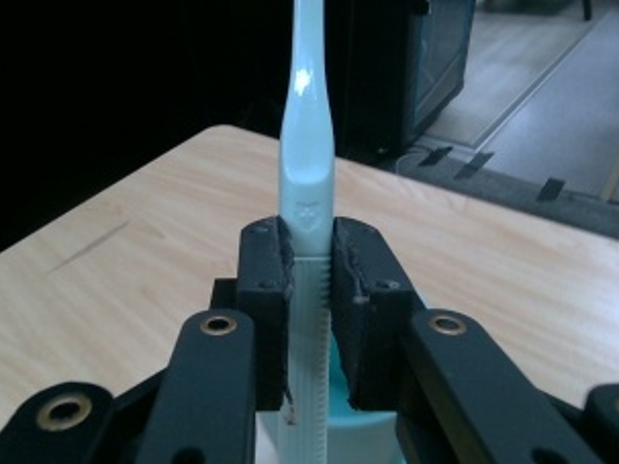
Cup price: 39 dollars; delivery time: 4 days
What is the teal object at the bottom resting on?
A light wooden table

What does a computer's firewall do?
A firewall filters network traffic to block unwanted connections.

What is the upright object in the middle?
A light blue toothbrush

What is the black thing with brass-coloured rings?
It is a robot gripper.

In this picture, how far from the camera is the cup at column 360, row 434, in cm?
17.0 centimeters

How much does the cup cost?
The cup costs 39 dollars.

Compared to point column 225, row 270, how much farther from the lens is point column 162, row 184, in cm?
11.1 centimeters

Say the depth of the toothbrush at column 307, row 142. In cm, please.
9.4 centimeters

